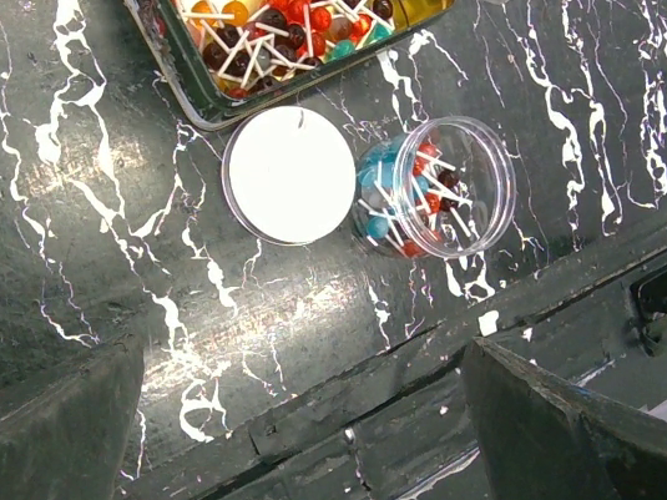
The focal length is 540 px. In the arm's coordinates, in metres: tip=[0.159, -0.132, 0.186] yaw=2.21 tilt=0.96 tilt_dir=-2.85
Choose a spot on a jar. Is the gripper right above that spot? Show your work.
Jar: pixel (434, 176)
Going straight down, the gripper lands at: (171, 313)
Error right in the picture ≈ 0.177 m
Error up in the picture ≈ 0.091 m
Picture right, in the arm's axes = (cos(yaw), sin(yaw)) = (cos(2.21), sin(2.21)) = (-0.597, 0.803)
Picture up, in the arm's axes = (-sin(yaw), cos(yaw)) = (-0.803, -0.597)
Move = error right * picture right + error up * picture up = 0.177 * (-0.597, 0.803) + 0.091 * (-0.803, -0.597) = (-0.179, 0.088) m
Target = tip + move = (0.159, -0.132) + (-0.179, 0.088) = (-0.020, -0.044) m
Distance to move = sqrt((-0.179)^2 + 0.088^2) = 0.199 m
Lined up (within 0.02 m)? 0.199 >= 0.02, so no
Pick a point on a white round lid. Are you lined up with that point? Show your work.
White round lid: pixel (291, 165)
Going straight down, the gripper lands at: (171, 313)
Error right in the picture ≈ 0.068 m
Error up in the picture ≈ 0.089 m
Picture right, in the arm's axes = (cos(yaw), sin(yaw)) = (cos(2.21), sin(2.21)) = (-0.597, 0.803)
Picture up, in the arm's axes = (-sin(yaw), cos(yaw)) = (-0.803, -0.597)
Move = error right * picture right + error up * picture up = 0.068 * (-0.597, 0.803) + 0.089 * (-0.803, -0.597) = (-0.112, 0.001) m
Target = tip + move = (0.159, -0.132) + (-0.112, 0.001) = (0.047, -0.131) m
Distance to move = sqrt((-0.112)^2 + 0.001^2) = 0.112 m
Lined up (within 0.02 m)? 0.112 >= 0.02, so no
